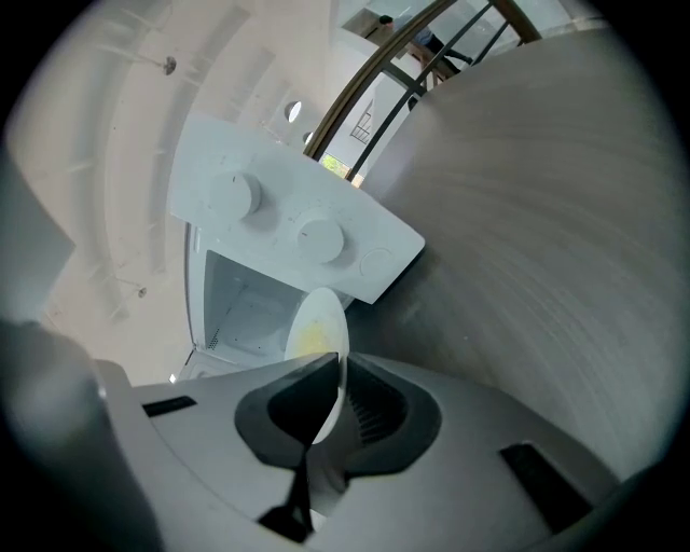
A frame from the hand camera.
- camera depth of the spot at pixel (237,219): 119 mm
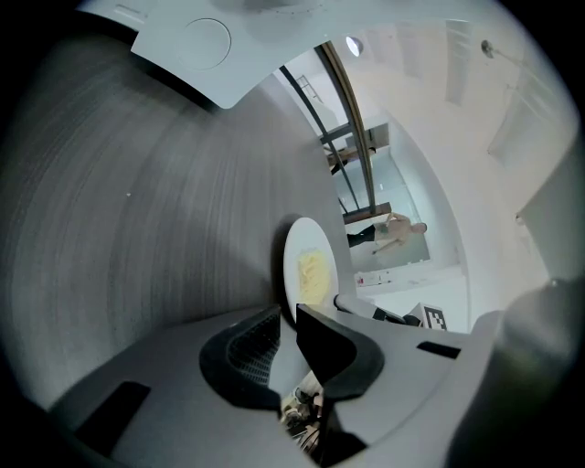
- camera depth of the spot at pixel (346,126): 717 mm
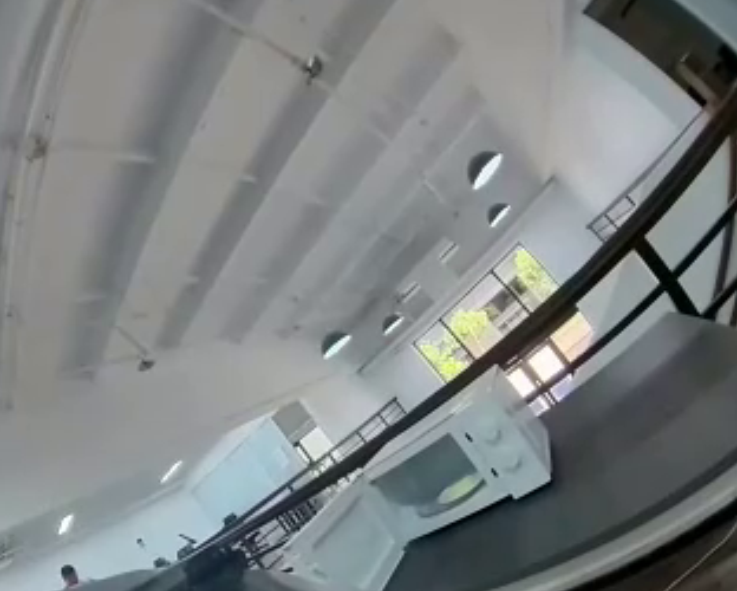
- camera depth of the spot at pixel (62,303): 2733 mm
